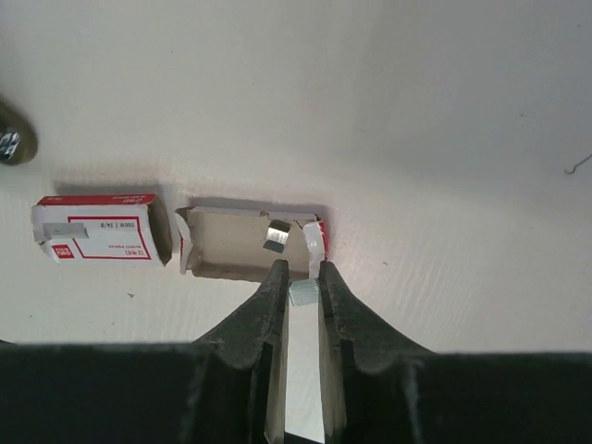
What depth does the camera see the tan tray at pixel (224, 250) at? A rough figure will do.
9 in
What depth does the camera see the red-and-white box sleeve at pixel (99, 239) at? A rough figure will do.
8 in
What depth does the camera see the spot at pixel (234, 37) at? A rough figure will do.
7 in
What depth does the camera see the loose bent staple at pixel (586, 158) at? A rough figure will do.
7 in
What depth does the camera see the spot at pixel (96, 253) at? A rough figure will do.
9 in
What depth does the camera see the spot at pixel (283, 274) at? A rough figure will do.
5 in
